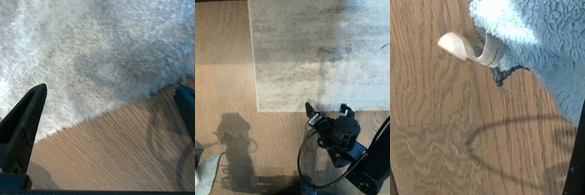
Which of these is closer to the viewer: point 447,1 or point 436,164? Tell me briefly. Looks like point 447,1.
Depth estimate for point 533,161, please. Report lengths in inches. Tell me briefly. 21 inches from the camera.
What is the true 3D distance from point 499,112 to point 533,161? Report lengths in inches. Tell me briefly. Approximately 3 inches.
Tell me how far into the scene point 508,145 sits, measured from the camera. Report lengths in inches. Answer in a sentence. That's 21 inches.
